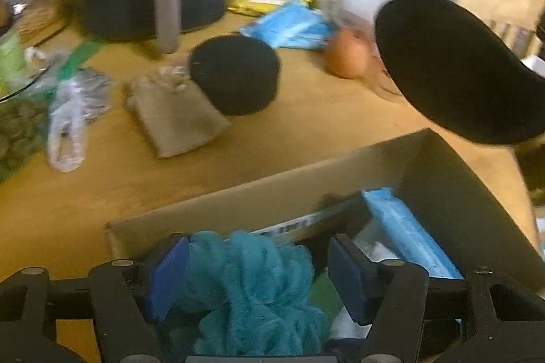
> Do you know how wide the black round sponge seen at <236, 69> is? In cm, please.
approximately 11.2 centimetres
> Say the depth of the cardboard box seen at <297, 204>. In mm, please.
approximately 280 millimetres
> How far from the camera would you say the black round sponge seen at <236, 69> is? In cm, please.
approximately 51.2 centimetres
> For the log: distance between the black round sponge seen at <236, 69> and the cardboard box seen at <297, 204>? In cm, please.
approximately 27.6 centimetres
